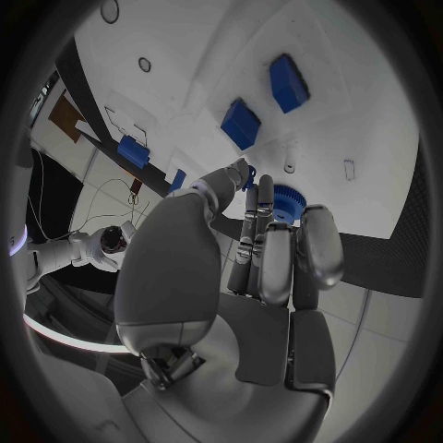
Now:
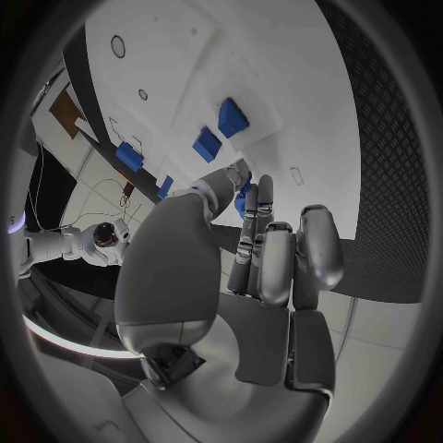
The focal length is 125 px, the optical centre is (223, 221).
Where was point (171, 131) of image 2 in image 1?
[183, 112]
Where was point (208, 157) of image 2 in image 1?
[244, 141]
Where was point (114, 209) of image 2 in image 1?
[123, 207]
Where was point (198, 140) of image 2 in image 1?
[232, 117]
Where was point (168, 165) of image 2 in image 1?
[179, 157]
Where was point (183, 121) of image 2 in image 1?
[202, 95]
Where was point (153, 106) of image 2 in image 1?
[159, 80]
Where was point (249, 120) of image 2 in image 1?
[311, 91]
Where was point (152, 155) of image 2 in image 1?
[160, 146]
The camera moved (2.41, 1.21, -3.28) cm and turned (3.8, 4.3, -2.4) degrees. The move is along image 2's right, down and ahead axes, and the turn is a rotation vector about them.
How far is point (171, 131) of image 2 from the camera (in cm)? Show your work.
Same point in image 1: (183, 112)
Lens distortion: too large to triangulate
Depth ≈ 13.6 cm
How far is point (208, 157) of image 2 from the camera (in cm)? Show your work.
Same point in image 1: (244, 141)
Lens distortion: too large to triangulate
Depth ≈ 11.0 cm
